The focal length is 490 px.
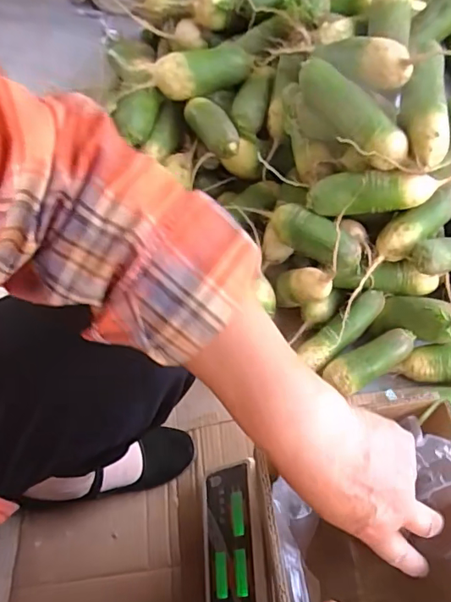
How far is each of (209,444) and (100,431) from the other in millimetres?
348

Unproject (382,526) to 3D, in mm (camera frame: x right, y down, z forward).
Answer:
(100, 144, 285)

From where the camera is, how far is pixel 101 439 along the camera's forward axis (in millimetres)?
406

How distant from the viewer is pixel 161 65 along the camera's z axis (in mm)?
885

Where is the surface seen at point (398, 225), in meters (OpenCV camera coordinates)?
(0.254, -0.101, 0.719)

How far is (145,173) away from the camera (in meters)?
0.29

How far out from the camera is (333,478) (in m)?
0.28

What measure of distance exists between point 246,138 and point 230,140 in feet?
0.21

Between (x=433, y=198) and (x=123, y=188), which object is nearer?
(x=123, y=188)

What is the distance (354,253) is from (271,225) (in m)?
0.14

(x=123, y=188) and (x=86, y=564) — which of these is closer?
(x=123, y=188)

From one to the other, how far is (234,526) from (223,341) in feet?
1.34

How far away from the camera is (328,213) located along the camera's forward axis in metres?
0.73

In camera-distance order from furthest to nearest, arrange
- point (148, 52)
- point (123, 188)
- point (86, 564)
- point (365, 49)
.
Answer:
1. point (148, 52)
2. point (365, 49)
3. point (86, 564)
4. point (123, 188)

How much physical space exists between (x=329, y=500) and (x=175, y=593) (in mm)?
460

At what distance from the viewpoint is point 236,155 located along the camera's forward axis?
0.84 metres

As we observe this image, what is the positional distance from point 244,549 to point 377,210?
19.42 inches

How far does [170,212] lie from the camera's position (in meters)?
0.28

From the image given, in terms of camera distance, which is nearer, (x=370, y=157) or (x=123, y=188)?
(x=123, y=188)

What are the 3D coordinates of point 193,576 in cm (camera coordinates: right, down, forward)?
(-4.4, 38.1, 63.2)

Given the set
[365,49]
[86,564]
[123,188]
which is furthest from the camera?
[365,49]

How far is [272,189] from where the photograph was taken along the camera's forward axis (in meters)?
0.86

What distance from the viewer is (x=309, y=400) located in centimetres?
27.4
